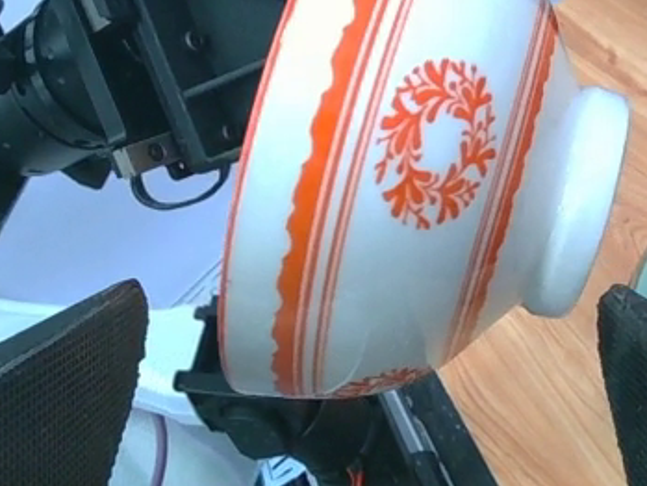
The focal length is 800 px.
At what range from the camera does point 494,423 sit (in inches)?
20.14

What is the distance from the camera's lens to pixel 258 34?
0.23 meters

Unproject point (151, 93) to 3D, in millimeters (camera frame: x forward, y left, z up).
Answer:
(255, 53, 47)

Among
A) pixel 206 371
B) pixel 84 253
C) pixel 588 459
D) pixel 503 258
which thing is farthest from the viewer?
pixel 84 253

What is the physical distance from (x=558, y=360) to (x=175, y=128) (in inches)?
13.36

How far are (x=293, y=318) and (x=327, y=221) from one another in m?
0.02

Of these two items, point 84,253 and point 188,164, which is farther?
point 84,253

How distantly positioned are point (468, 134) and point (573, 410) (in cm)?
39.1

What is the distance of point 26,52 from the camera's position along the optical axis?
0.29 m

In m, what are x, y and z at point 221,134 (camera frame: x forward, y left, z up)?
(0.248, 0.030, 0.034)

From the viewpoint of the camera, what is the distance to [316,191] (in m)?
0.12

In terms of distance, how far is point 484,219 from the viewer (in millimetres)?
133

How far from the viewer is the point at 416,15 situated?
12.3cm

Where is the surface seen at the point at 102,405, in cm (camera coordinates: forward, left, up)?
(13.4, 3.5, -2.6)

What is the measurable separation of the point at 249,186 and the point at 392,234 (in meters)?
0.02

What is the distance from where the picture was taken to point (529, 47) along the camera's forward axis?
5.25 inches

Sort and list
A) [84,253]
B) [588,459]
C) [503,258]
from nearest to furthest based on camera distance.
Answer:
[503,258] → [588,459] → [84,253]

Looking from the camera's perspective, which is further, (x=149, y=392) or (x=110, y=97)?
(x=149, y=392)

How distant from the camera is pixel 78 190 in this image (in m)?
0.77

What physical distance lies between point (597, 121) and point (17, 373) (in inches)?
4.25

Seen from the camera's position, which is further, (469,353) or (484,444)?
(469,353)

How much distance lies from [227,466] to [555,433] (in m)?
0.30

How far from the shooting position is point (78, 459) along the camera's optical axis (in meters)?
0.13
